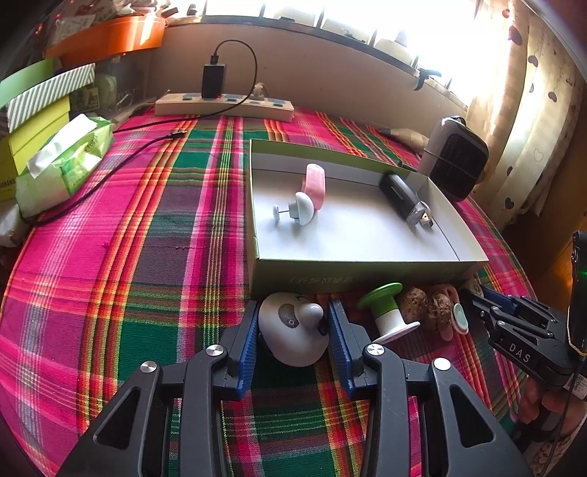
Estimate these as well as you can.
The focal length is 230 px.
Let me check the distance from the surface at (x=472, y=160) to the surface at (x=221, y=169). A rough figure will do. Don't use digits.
fifteen inches

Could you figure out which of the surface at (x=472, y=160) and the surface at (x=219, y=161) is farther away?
the surface at (x=472, y=160)

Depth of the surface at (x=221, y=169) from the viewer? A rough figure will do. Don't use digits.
eight inches

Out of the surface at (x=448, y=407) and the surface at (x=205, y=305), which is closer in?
the surface at (x=448, y=407)

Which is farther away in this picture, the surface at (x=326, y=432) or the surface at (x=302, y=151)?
the surface at (x=302, y=151)

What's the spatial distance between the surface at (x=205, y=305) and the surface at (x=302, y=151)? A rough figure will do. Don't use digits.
seven inches

